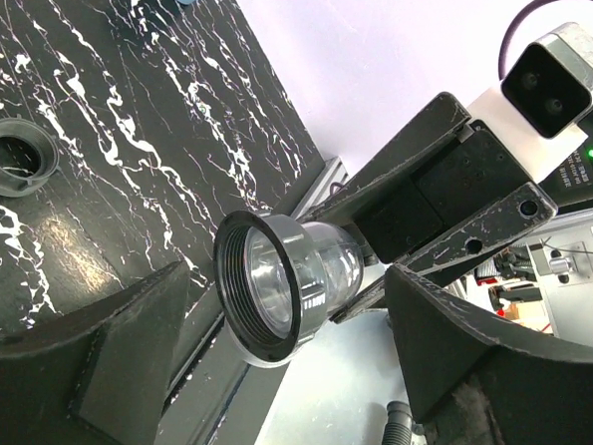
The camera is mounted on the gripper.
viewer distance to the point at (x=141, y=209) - 40 centimeters
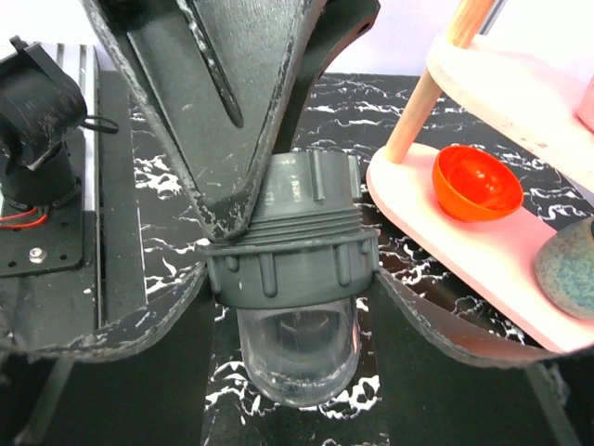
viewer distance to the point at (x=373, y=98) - 66 centimeters
